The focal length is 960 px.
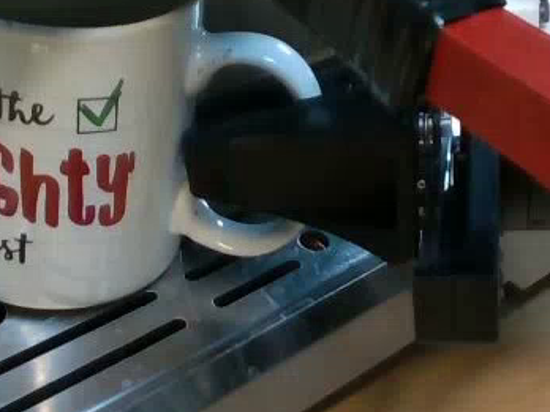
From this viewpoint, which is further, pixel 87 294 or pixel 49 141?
pixel 87 294

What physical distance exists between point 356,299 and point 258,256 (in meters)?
0.036

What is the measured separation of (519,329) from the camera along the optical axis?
39.2 cm

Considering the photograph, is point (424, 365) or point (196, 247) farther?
point (424, 365)

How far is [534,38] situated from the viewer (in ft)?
0.558

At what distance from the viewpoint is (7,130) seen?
253mm

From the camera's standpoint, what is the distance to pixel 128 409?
272mm

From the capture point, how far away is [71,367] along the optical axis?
0.917 ft

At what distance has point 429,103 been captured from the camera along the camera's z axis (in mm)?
178

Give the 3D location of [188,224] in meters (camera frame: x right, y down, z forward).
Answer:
(-0.027, 0.006, 0.297)

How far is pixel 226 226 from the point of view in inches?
11.80

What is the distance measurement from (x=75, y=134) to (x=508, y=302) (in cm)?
22.0

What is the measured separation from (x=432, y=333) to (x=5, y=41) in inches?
4.87

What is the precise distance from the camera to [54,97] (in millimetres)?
247

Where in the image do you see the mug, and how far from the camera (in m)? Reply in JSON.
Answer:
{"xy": [46, 120], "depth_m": 0.251}

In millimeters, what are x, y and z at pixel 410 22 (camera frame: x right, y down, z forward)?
(24, -32, 171)

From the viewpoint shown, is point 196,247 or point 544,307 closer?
point 196,247

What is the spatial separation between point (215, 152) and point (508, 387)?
168mm
